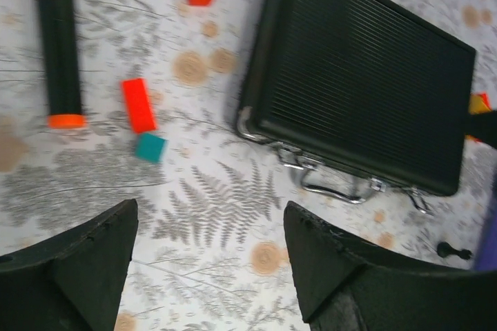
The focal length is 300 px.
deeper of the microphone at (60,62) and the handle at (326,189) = handle
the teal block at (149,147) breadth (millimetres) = 27
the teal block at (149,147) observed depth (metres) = 0.293
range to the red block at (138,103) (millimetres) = 299
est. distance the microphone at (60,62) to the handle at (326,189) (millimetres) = 325
